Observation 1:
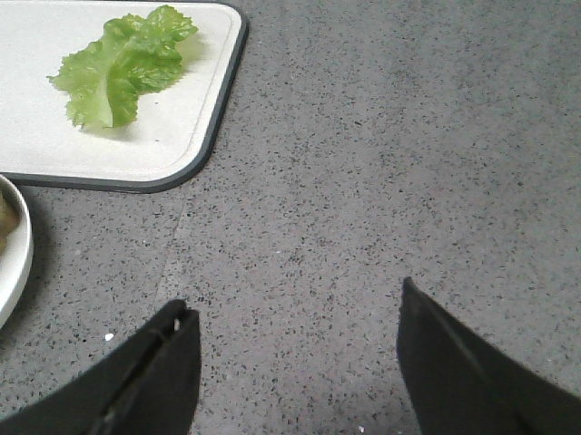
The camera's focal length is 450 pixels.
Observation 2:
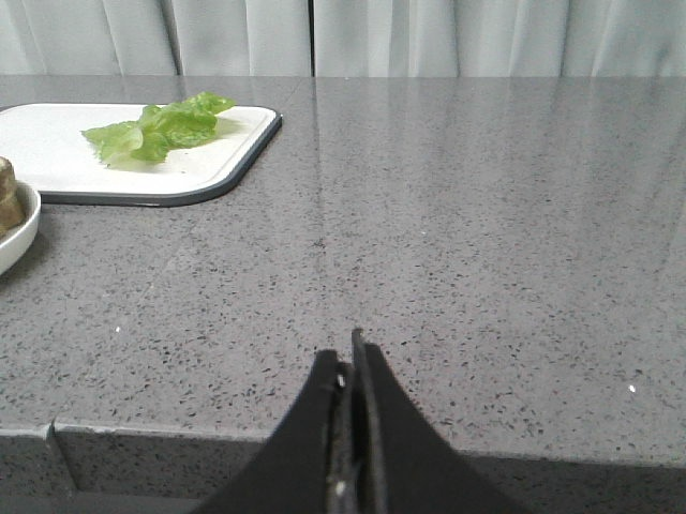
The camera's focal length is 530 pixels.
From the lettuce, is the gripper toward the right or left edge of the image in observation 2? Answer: Right
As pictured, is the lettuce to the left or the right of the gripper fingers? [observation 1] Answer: Left
